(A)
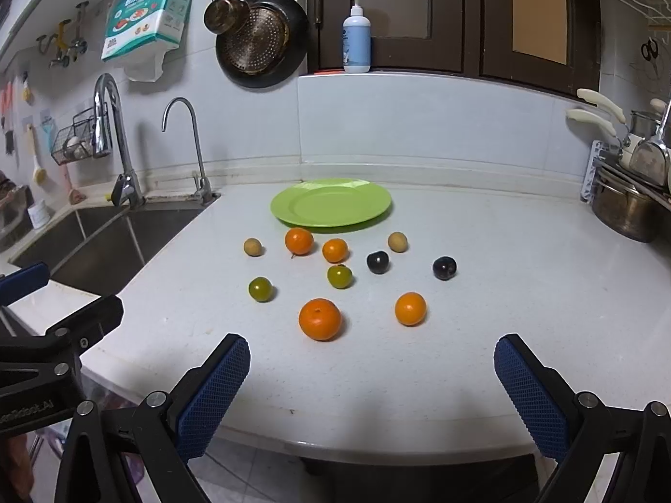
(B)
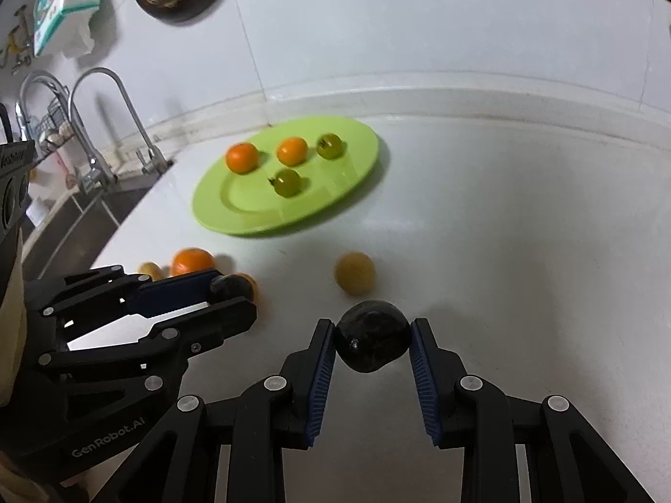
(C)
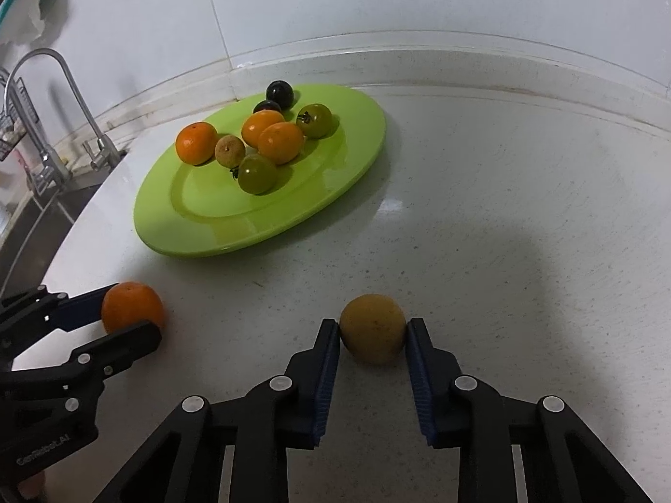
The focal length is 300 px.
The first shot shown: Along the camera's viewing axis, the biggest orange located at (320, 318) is 26.2 cm out.
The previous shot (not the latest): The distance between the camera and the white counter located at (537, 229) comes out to 21.4 cm.
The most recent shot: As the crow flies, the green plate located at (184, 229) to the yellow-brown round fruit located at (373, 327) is 14.4 cm.
